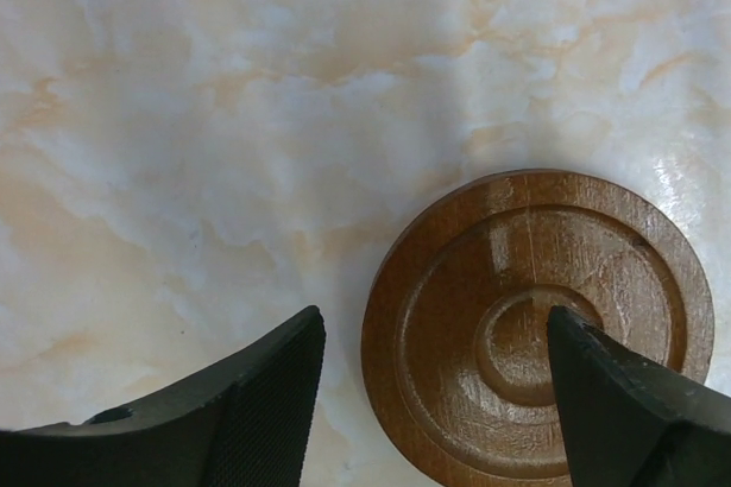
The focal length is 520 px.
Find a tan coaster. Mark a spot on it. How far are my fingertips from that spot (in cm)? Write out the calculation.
Where the fingertips would meet: at (435, 321), depth ≈ 14.9 cm
Tan coaster: at (536, 241), depth ≈ 15.6 cm
Forward = object depth − fingertip depth = 15.6 − 14.9 = 0.7 cm
Right of the fingertips ≈ 3.1 cm
Down from the fingertips ≈ -2.3 cm
Distance = √(forward² + right² + down²) = √(0.7² + 3.1² + (-2.3)²) = 3.9 cm
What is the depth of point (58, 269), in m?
0.156
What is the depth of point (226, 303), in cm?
16.1
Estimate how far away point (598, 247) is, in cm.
15.7
